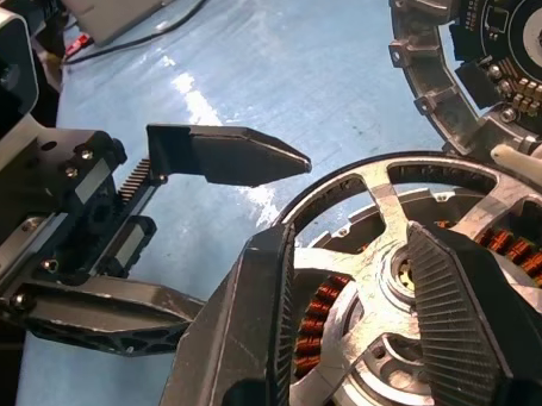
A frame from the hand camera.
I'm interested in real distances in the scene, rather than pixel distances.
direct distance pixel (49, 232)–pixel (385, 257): 115 mm
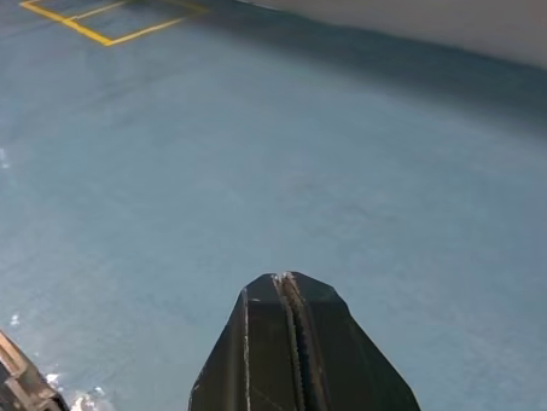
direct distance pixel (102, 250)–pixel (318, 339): 243 mm
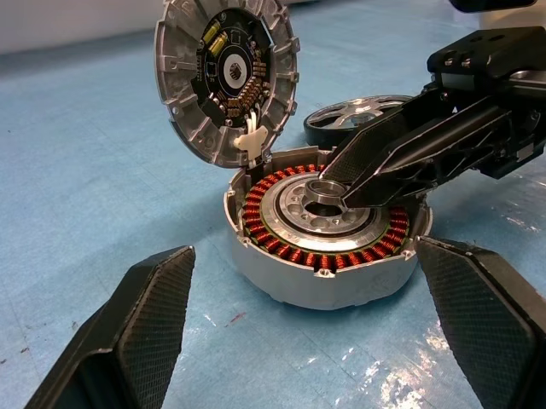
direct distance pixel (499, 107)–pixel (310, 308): 110 mm
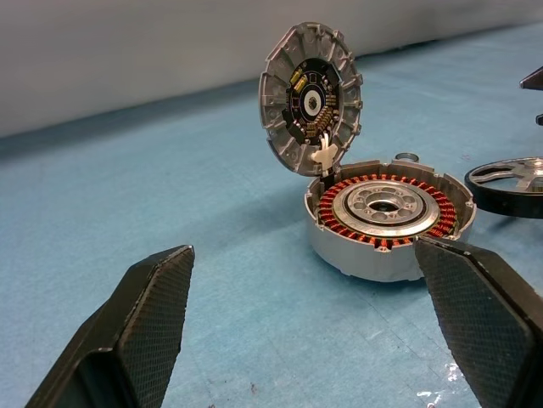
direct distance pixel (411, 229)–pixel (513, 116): 282 mm
